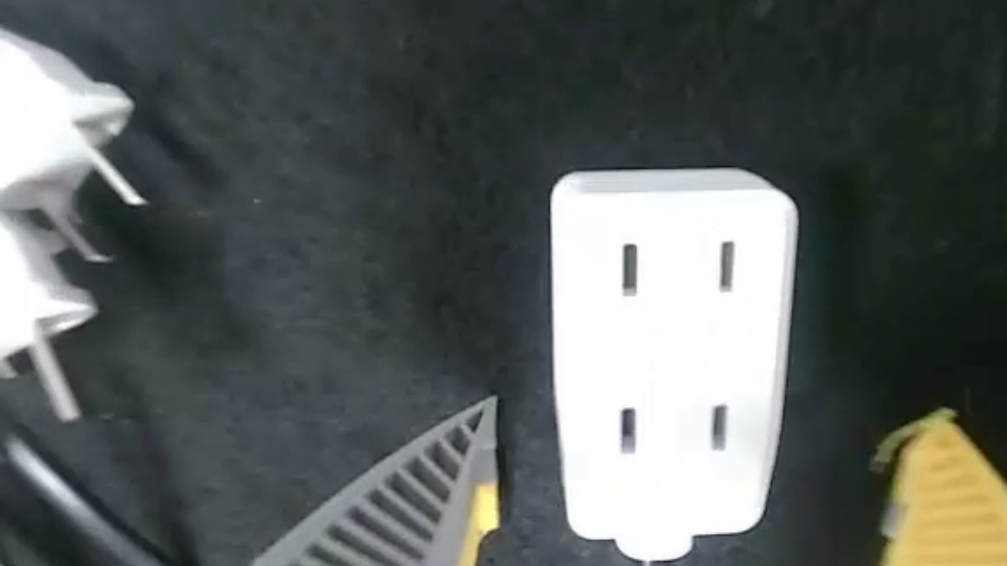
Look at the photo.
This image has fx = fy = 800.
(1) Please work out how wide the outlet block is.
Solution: About 3.2 centimeters, judging by the image.
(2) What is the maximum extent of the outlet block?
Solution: I'd guess 5.9 centimeters.
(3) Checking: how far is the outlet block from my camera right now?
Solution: About 10.8 centimeters from the camera.
